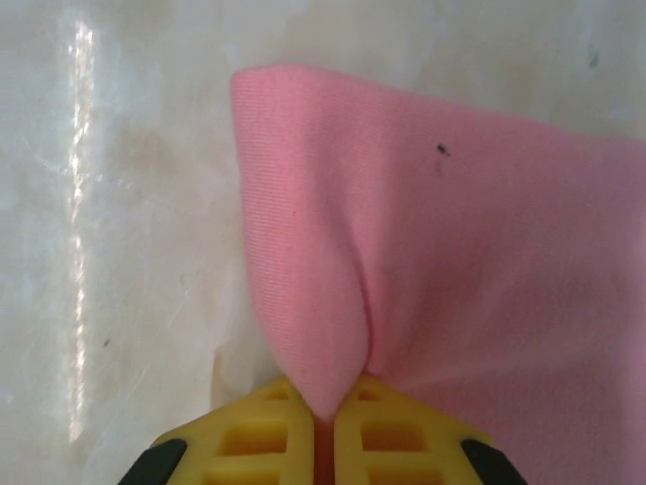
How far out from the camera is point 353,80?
0.086 metres

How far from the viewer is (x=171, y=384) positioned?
0.093 meters

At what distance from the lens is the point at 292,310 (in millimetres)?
77

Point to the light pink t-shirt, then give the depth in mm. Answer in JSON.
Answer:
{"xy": [454, 253], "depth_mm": 95}

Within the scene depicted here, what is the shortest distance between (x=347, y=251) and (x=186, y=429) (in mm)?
45

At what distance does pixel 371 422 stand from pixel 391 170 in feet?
0.172

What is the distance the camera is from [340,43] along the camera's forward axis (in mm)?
91

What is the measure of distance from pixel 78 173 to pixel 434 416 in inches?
3.45

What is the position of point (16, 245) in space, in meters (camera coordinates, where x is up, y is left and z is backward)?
(0.000, 0.066, -0.085)

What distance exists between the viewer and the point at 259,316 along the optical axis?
8.2cm

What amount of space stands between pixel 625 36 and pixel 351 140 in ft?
0.262

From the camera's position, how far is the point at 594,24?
100mm

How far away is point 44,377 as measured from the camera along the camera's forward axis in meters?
0.088

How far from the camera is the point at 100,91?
0.084m

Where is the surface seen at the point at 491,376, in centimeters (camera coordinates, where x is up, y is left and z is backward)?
(-3.3, -4.3, -10.0)
